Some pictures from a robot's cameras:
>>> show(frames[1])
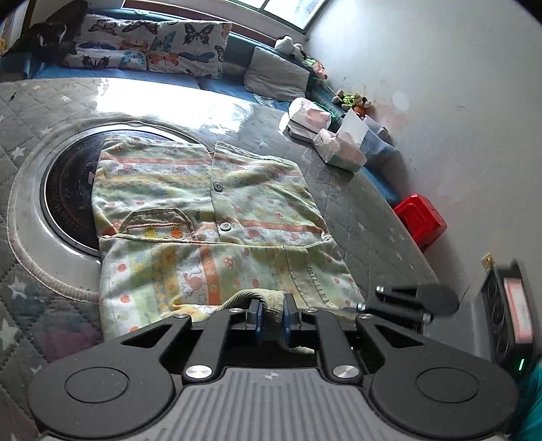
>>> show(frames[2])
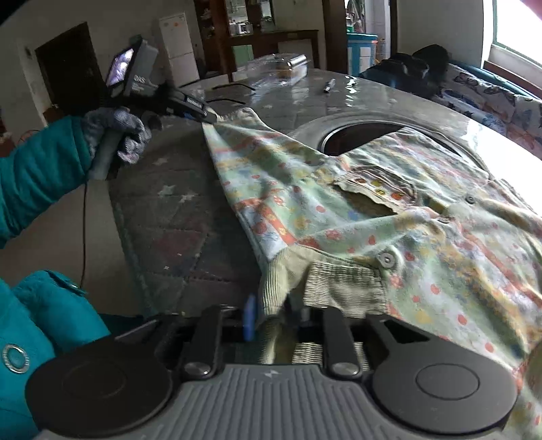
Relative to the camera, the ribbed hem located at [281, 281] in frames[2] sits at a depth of one hundred fifty-seven millimetres.
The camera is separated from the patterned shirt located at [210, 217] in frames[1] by two hundred eighty-nine millimetres.
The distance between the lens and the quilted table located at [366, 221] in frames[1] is four hundred ninety-two millimetres.
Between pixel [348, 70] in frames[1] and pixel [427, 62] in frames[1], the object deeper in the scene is pixel [348, 70] in frames[1].
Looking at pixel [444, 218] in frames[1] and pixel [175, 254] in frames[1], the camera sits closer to pixel [175, 254] in frames[1].
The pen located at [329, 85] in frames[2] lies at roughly five hundred nineteen millimetres from the camera.
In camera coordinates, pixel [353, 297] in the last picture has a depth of one hundred sixty-four millimetres.
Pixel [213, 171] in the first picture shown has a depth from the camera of three hundred forty-three millimetres.
